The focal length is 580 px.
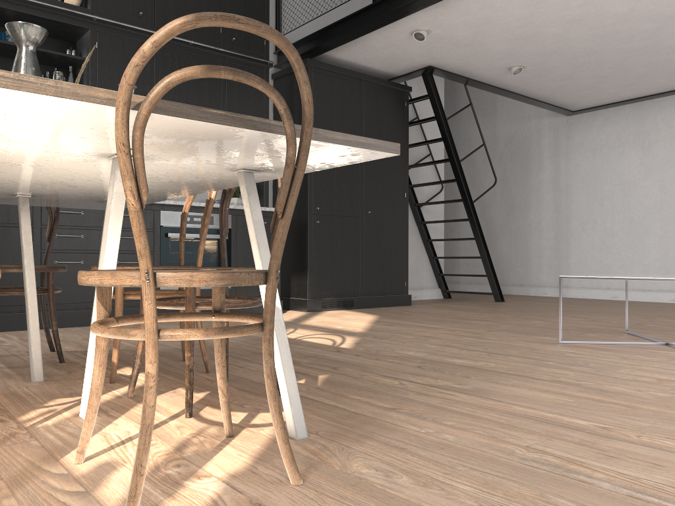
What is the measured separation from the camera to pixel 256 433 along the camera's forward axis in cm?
160

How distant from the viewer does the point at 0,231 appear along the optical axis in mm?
3865

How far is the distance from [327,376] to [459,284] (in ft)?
23.5

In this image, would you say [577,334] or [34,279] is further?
[577,334]

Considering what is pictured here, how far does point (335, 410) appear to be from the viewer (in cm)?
185

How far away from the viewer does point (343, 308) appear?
571cm

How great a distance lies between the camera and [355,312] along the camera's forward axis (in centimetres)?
542

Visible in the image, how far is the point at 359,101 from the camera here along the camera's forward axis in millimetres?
5879

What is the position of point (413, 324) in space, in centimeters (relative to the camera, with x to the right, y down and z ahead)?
(57, 50, 441)

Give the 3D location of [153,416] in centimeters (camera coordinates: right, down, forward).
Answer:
(-34, 30, 109)

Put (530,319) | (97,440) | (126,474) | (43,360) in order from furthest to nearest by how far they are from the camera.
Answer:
(530,319), (43,360), (97,440), (126,474)

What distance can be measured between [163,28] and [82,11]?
13.2ft

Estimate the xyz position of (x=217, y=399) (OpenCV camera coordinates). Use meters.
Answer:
(-0.41, 0.48, 1.99)

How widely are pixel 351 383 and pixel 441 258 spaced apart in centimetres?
518

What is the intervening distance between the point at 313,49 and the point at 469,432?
4556mm

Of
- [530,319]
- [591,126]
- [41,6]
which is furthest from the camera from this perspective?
[591,126]

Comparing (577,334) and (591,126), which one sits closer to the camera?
(577,334)

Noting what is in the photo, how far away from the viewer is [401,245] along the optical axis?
6.25 m

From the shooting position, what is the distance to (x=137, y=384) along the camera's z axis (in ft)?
7.32

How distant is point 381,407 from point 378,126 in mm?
4554

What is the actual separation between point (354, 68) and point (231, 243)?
2375 mm

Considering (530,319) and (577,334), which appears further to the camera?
(530,319)

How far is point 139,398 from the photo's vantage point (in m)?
2.01
